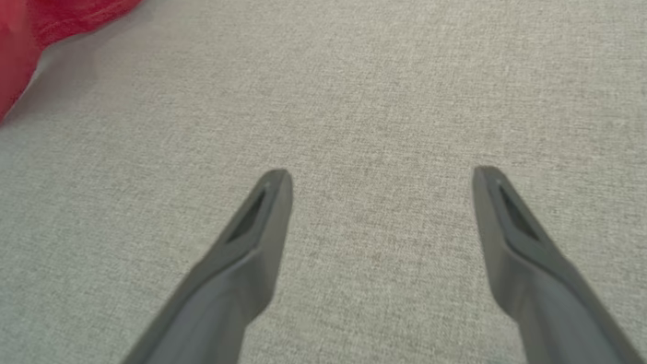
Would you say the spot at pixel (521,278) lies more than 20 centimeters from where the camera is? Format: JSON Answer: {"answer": false}
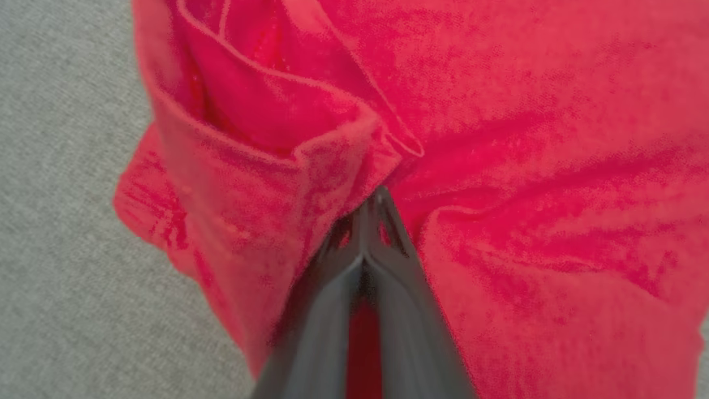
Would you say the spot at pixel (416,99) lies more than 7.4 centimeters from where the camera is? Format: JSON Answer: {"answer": true}
